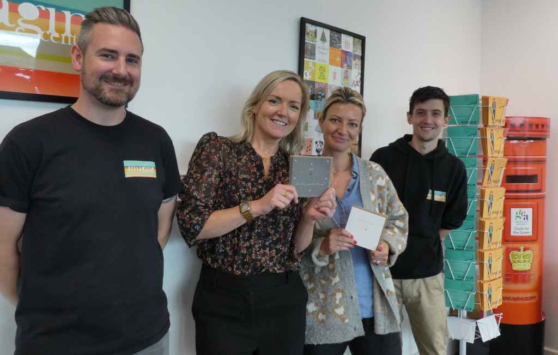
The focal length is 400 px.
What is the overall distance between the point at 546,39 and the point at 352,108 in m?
2.81

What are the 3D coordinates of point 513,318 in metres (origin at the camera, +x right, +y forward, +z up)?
(1.94, 3.29, -1.17)

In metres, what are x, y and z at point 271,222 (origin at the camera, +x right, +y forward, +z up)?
(-0.03, 1.63, -0.18)

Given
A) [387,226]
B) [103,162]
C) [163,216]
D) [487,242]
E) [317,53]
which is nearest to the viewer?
[103,162]

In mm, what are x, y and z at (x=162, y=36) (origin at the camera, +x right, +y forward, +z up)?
(-511, 1733, 615)

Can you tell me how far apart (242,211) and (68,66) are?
841 millimetres

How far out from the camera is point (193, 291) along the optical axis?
1914mm

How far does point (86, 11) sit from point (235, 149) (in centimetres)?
76

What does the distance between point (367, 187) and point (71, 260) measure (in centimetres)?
130

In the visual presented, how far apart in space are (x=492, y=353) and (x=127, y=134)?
352 cm

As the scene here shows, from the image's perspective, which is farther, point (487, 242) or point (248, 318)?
point (487, 242)

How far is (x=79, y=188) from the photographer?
1.17 meters

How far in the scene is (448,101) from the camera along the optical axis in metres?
2.59

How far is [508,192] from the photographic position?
10.7ft

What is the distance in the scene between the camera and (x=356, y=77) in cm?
267

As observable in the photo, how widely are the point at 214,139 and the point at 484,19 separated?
362 centimetres

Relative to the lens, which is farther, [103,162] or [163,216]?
[163,216]

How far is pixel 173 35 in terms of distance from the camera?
1.77m

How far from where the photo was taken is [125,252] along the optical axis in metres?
1.25

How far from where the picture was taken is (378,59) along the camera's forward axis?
2.86 metres

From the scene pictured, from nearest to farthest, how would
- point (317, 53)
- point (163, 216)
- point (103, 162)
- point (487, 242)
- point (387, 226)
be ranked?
point (103, 162)
point (163, 216)
point (387, 226)
point (317, 53)
point (487, 242)

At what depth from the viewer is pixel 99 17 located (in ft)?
3.96

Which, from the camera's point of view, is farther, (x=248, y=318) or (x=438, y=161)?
(x=438, y=161)
